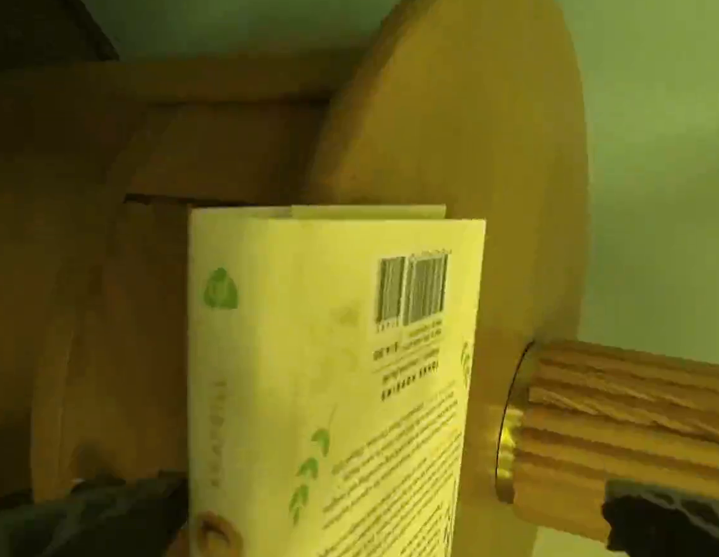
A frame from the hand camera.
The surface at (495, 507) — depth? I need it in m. 0.366 m, roughly.
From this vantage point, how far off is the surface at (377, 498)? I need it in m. I'd estimate 0.165 m.
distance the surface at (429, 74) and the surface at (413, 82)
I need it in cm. 1.4 cm or so.
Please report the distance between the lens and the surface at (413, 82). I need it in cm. 19.8 cm, roughly.
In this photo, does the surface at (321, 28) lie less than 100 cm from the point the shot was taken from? yes
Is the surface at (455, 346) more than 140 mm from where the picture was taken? yes
